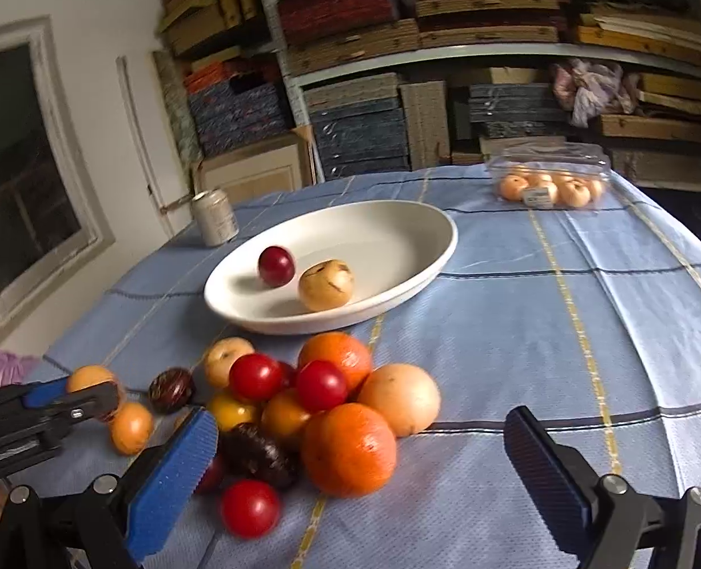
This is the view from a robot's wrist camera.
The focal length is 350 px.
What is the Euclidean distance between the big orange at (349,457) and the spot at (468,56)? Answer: Close to 1498 millimetres.
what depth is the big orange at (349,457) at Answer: Roughly 142 millimetres from the viewpoint.
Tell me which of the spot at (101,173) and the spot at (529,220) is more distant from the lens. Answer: That would be the spot at (101,173).
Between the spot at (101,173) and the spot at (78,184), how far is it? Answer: It's about 118 millimetres.
